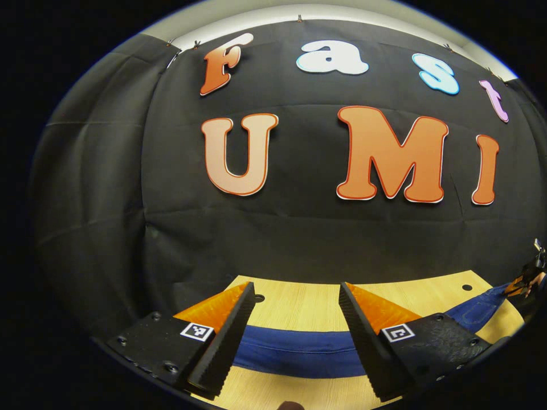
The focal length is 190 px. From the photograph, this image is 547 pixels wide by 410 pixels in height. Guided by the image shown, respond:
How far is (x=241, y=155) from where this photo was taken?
1.761ft

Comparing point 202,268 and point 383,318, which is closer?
point 383,318

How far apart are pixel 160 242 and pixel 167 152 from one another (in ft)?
1.293

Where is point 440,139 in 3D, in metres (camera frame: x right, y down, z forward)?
(0.478, -0.227, 0.329)

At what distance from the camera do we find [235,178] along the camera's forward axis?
56.0 cm

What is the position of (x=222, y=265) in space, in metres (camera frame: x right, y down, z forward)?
(-0.213, 0.273, 0.685)

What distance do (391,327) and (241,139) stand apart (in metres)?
0.573

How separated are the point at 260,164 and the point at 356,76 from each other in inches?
17.43

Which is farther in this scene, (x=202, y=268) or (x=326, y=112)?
(x=202, y=268)

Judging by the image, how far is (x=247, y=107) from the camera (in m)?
0.485

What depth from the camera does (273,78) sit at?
439 mm

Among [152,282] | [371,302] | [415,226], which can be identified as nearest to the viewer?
[371,302]

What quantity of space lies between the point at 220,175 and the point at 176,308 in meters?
0.702

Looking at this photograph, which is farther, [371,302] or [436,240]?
[436,240]

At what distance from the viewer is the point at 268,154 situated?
1.698 ft

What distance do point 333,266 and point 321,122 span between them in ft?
1.780

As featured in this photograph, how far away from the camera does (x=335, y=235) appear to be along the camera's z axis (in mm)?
545

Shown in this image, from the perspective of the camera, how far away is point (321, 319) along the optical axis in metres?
0.425

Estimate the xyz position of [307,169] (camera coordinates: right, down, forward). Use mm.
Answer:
(96, -114, 503)

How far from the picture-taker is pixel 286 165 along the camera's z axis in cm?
51.5

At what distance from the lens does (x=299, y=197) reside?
0.537 m

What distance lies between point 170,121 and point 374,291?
104.8cm

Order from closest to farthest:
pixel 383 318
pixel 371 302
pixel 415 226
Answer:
pixel 383 318 < pixel 371 302 < pixel 415 226
